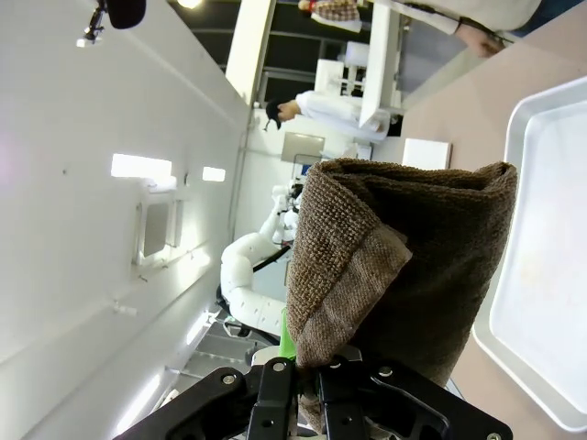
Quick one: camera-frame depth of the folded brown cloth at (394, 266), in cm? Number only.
9.1

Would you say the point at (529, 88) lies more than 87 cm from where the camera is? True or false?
False

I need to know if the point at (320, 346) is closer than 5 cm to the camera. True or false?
False

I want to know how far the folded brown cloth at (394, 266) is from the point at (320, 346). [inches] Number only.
1.4

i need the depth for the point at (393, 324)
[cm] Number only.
11.6

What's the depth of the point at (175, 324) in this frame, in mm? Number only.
3797

